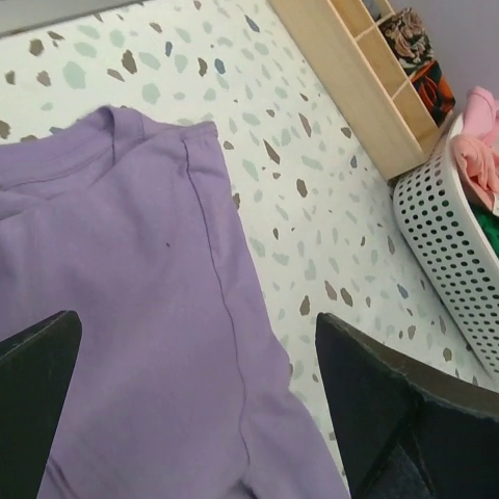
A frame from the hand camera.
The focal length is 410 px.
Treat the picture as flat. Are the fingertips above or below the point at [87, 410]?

Above

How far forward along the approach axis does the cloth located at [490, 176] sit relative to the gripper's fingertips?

Around 25.9 cm

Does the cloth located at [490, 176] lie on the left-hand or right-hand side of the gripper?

Right

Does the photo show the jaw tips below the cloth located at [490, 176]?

Yes

